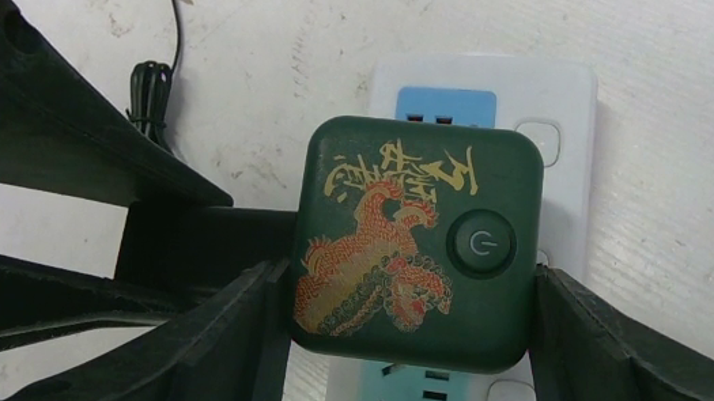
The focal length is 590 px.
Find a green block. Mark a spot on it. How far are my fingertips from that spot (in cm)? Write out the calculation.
Where the fingertips would meet: at (409, 278), depth ≈ 14.9 cm
Green block: at (415, 248), depth ≈ 13.2 cm
Forward = object depth - fingertip depth = 13.2 - 14.9 = -1.7 cm
Right of the fingertips ≈ 0.2 cm
Down from the fingertips ≈ -0.9 cm
Distance = sqrt(forward^2 + right^2 + down^2) = sqrt((-1.7)^2 + 0.2^2 + (-0.9)^2) = 1.9 cm
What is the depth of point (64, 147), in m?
0.13
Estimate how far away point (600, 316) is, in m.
0.10
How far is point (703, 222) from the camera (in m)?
0.20
